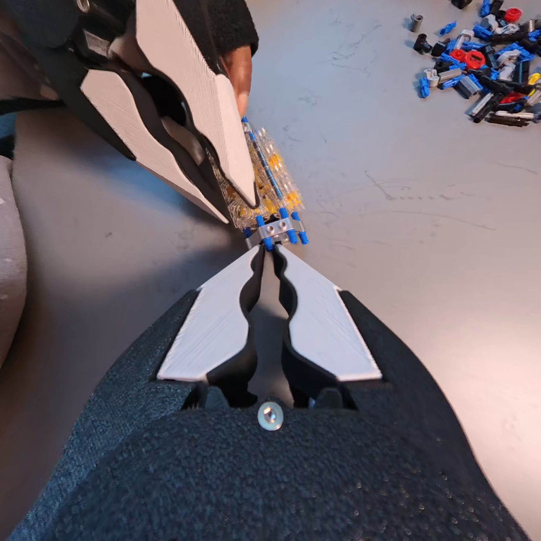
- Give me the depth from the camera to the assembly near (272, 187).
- I'd say 147 mm.
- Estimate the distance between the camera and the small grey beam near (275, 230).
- 141 mm.
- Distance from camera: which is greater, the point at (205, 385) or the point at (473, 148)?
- The point at (473, 148) is further away.
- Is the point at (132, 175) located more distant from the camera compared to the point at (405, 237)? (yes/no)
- Yes
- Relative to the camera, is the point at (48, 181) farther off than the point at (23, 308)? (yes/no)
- Yes
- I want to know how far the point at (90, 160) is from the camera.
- Its depth is about 205 mm.
